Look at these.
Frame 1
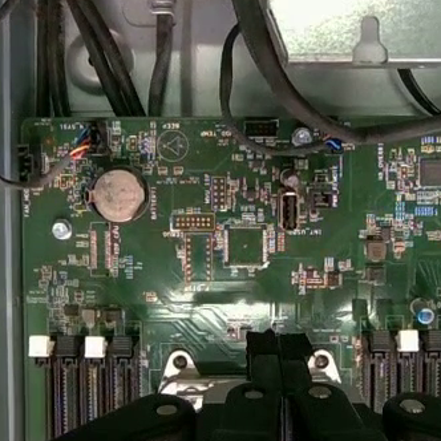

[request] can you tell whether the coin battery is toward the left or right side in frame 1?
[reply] left
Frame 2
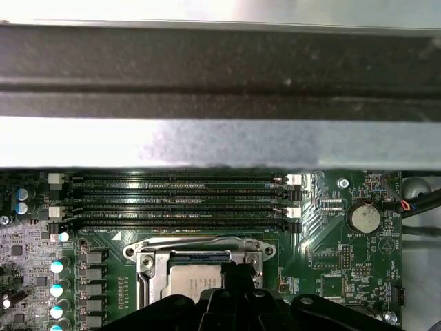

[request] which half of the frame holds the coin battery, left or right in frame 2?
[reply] right
